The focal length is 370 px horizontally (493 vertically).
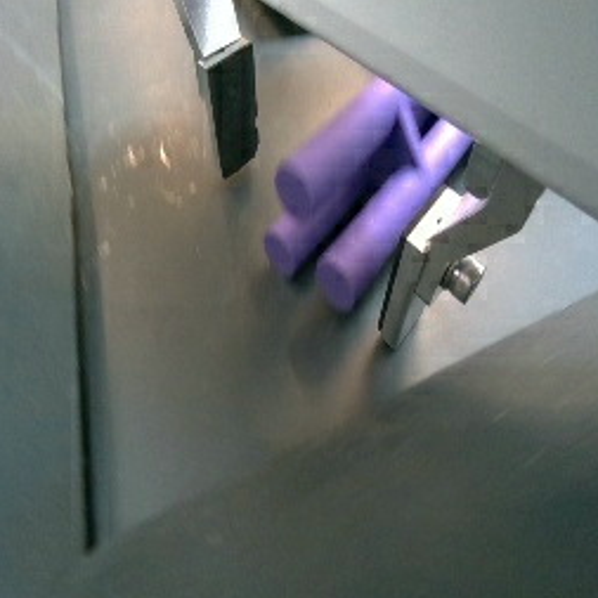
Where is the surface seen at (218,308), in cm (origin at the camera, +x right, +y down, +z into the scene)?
(-2.9, 0.3, 13.4)

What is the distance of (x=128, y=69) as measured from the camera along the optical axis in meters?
0.217

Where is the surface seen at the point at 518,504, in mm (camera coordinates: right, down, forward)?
(33, 23, 56)

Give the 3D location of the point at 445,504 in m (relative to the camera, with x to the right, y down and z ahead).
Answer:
(0.024, 0.025, 0.061)

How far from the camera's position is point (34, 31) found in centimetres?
19.1

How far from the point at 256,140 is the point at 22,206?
0.092 m

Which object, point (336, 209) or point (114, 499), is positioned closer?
point (114, 499)

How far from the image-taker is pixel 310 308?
137mm

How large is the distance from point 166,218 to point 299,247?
2.42 inches

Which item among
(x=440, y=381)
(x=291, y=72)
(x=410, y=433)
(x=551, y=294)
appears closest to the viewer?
(x=410, y=433)

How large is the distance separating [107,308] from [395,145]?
0.116 metres

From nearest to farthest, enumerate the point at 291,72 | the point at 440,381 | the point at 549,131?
1. the point at 549,131
2. the point at 440,381
3. the point at 291,72

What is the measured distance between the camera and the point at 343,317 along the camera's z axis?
0.443 ft

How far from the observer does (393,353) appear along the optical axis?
12.8 cm

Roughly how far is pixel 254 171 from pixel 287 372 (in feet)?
0.275

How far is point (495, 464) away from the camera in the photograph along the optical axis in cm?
6.6

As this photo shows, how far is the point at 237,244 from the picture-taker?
0.151 metres

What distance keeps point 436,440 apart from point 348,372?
0.046 metres

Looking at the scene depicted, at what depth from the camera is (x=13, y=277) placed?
107 millimetres

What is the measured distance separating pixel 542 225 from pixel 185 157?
167 millimetres

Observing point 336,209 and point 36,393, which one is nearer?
point 36,393

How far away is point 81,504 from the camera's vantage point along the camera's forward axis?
0.089 metres

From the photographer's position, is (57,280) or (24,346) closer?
(24,346)
